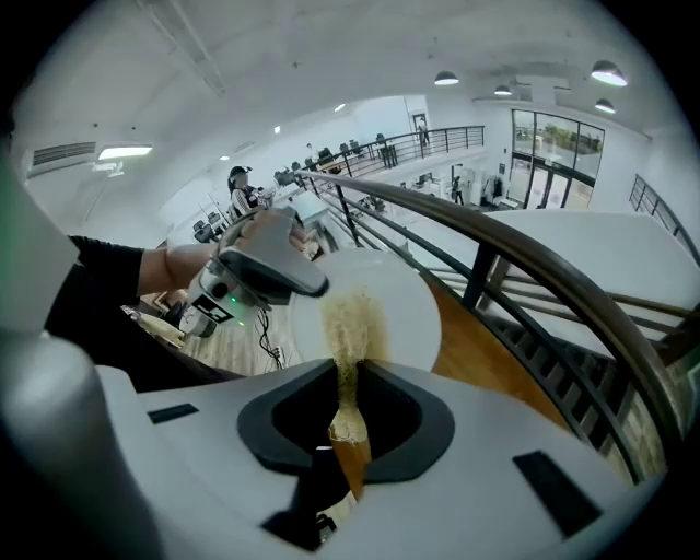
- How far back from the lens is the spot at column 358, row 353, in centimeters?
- About 9.8 centimeters.
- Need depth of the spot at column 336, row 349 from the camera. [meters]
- It's about 0.098 meters away.
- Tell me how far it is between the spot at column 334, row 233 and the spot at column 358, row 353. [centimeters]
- Roughly 251.1 centimeters.
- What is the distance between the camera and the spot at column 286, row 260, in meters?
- The depth is 0.127 meters.
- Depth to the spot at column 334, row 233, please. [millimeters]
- I'd say 2491 millimeters.
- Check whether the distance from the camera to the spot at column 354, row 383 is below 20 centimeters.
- yes
